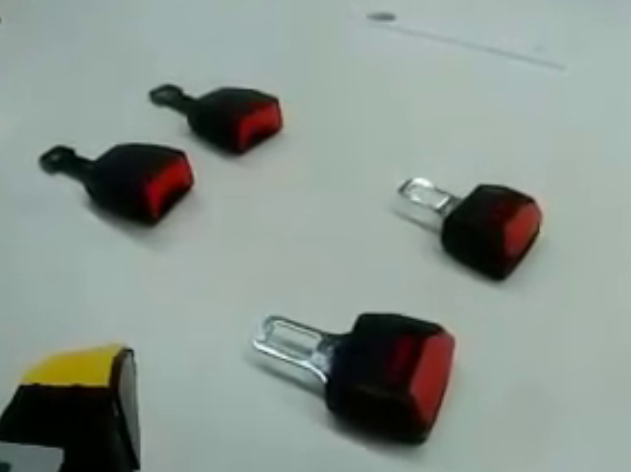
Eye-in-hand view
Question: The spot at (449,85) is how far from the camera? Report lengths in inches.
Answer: 16.7 inches.

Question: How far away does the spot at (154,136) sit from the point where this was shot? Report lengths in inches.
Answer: 14.9 inches.

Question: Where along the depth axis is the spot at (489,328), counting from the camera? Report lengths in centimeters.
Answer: 22.2 centimeters.

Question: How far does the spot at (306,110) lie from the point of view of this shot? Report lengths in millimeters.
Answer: 400 millimeters.

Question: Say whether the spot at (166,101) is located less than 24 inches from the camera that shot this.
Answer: Yes.

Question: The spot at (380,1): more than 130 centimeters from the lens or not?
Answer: No.

